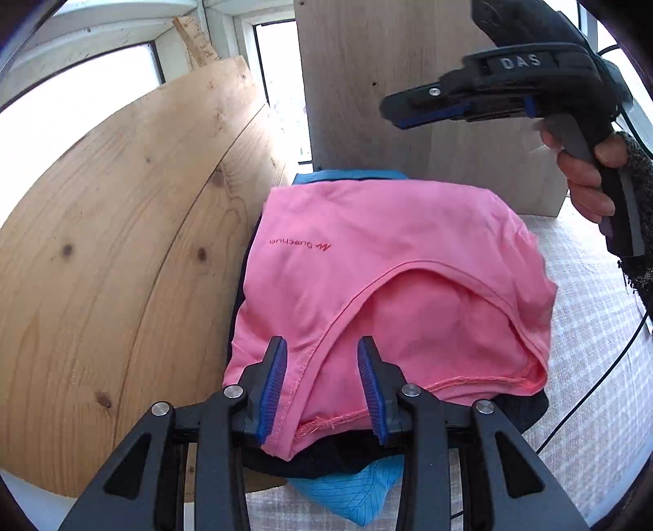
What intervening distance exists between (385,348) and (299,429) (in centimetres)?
7.1

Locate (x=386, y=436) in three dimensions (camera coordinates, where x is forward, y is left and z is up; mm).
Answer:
(63, -19, -48)

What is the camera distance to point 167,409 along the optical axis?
0.064 metres

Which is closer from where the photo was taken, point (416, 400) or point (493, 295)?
point (416, 400)

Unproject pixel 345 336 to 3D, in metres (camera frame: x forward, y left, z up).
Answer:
(0.144, -0.013, -0.035)

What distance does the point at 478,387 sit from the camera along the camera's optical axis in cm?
12.8

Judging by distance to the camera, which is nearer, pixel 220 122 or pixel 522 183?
pixel 220 122

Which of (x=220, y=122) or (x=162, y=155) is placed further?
(x=220, y=122)

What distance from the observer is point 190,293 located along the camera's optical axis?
156mm

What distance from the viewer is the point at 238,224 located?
0.228 meters

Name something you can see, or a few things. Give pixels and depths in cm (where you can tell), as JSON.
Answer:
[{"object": "blue garment", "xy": [351, 498]}, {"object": "black cable", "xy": [604, 376]}, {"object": "pale checked cloth", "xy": [592, 347]}, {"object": "grey-brown panel", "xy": [388, 90]}, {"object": "folded pink shirt", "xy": [388, 278], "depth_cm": 15.3}, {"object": "dark navy garment", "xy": [327, 454], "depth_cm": 13.5}]

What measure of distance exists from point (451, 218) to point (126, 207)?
23.4 centimetres

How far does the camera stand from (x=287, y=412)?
124 millimetres

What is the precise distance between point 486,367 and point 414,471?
0.410 ft

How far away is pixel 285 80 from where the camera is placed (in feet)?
1.030

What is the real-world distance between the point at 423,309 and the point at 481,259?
0.217 feet

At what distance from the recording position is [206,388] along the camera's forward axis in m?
0.147

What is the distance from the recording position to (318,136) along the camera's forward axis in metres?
0.305
